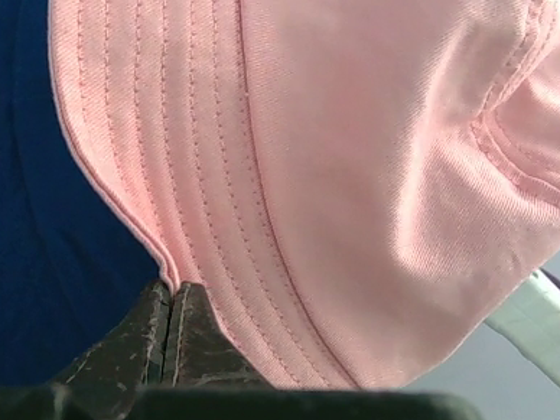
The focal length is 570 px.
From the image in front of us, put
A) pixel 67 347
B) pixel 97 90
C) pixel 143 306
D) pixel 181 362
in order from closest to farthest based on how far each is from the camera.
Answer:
pixel 181 362, pixel 143 306, pixel 97 90, pixel 67 347

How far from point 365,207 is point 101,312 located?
3.49 inches

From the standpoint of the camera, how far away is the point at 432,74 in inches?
7.10

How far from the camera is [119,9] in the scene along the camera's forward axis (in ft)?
0.509

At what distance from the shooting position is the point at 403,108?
17.9 cm

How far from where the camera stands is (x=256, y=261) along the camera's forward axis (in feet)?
0.549

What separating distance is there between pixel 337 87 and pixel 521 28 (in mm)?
61

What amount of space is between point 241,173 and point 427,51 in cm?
6.8

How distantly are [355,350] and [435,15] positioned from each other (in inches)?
4.16

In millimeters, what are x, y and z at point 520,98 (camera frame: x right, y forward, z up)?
(82, 211, 38)

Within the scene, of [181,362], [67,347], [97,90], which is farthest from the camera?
[67,347]

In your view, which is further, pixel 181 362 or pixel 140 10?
pixel 140 10

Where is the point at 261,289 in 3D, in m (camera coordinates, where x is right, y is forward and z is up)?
(-0.006, 0.168, -0.024)

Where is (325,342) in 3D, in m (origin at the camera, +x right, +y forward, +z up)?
(0.014, 0.178, -0.041)

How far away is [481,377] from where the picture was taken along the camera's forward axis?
843 mm

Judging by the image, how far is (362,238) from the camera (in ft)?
0.596

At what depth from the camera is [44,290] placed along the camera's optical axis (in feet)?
0.543

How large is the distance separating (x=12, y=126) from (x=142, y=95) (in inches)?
1.74

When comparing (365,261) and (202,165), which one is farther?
(365,261)

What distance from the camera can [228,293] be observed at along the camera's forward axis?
0.162 m

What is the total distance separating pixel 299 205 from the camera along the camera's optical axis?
0.571ft

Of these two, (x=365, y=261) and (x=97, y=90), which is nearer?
(x=97, y=90)

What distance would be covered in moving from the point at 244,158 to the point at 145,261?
0.144 ft
